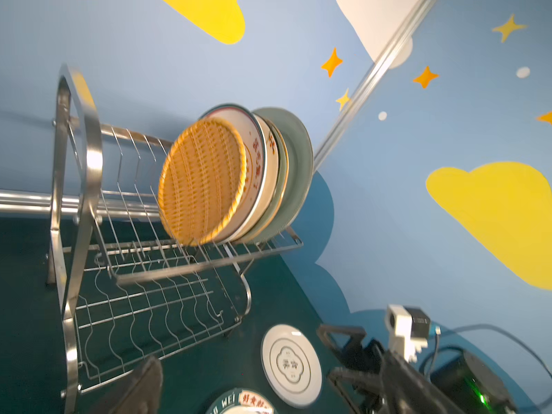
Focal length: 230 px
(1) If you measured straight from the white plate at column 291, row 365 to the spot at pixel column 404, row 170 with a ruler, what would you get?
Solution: It's about 61.8 cm.
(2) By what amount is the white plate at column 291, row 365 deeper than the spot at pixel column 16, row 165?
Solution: Close to 16.5 cm.
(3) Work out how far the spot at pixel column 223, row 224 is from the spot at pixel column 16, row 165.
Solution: roughly 44.6 cm
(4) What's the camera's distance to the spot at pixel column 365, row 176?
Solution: 79.3 cm from the camera.
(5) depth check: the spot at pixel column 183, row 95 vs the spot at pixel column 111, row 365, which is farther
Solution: The spot at pixel column 183, row 95 is the farther one.
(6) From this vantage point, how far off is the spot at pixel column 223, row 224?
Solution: Somewhere near 29.5 cm.
